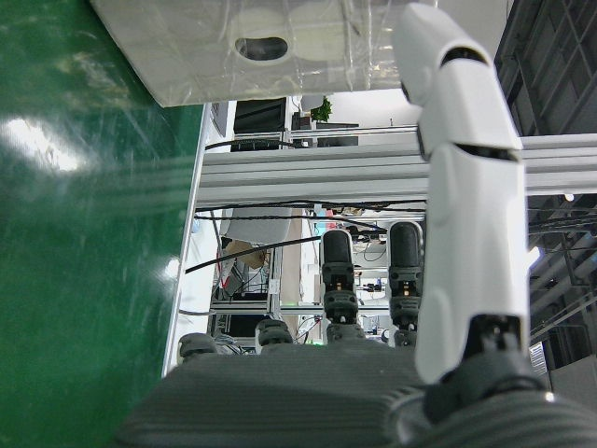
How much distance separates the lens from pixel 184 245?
319 millimetres

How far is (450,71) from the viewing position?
0.285 feet

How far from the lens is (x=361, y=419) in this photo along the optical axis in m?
0.07

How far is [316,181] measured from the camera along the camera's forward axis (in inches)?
19.42

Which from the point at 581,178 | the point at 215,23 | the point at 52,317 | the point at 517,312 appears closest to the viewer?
the point at 517,312

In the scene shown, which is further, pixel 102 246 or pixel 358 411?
pixel 102 246

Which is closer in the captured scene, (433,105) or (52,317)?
(433,105)

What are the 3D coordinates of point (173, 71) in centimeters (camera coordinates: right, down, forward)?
(-6.6, -8.2, 22.7)

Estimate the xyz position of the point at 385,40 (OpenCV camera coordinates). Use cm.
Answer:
(4.2, -9.0, 20.9)

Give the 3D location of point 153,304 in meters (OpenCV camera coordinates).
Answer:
(-0.088, 0.046, 0.259)

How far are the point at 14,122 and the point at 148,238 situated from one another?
0.387ft

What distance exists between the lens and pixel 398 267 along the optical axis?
220 millimetres

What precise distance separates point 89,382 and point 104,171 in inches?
3.73

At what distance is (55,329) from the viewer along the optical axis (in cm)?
16.4

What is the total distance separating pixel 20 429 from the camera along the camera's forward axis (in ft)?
0.48

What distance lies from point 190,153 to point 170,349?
146 mm

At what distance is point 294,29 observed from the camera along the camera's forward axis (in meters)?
0.20

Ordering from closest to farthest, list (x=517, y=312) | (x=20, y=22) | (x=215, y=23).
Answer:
(x=517, y=312) < (x=20, y=22) < (x=215, y=23)

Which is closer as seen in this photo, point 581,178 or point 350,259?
point 350,259

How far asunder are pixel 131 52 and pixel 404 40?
160mm

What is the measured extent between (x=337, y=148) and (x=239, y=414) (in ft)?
1.46

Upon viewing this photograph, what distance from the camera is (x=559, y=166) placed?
446 millimetres
